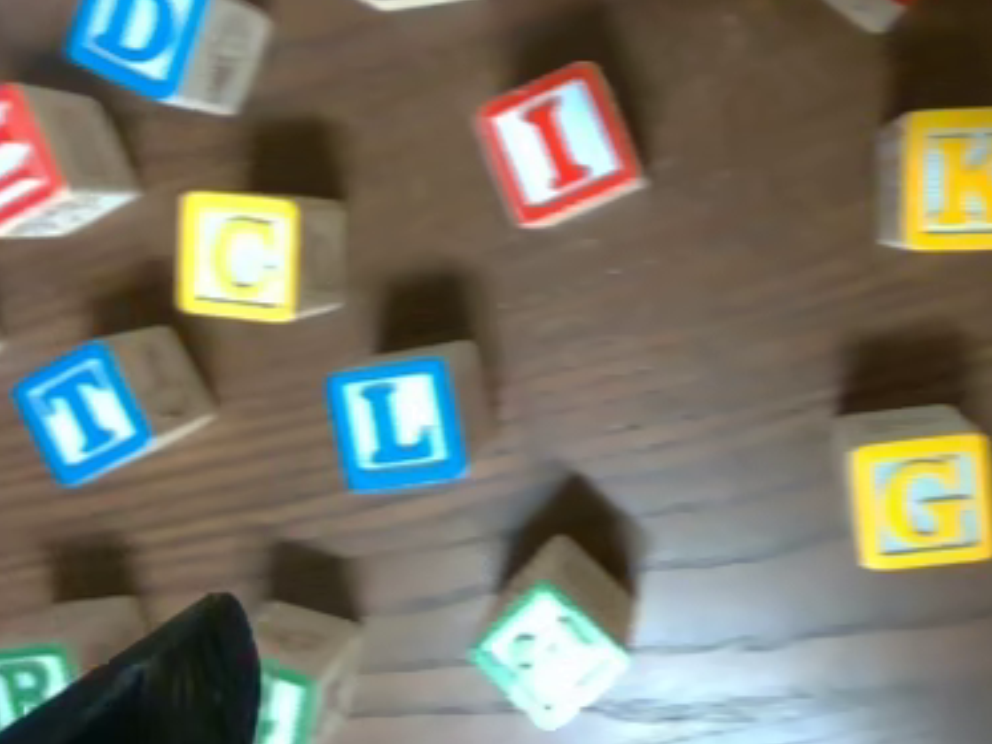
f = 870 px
Operator: Q: in the gripper's own frame, how should the end effector translate to align with the green block at [546, 654]? Roughly is fine.
Robot: left: 2 cm, down: 9 cm
Operator: Is the gap between the fingertips and the yellow block at [977, 150] smaller than 8.6 cm?
Robot: no
Operator: What's the forward offset of the green block at [546, 654] from the fingertips along the tool axis? Roughly is fine.
Robot: approx. 9 cm
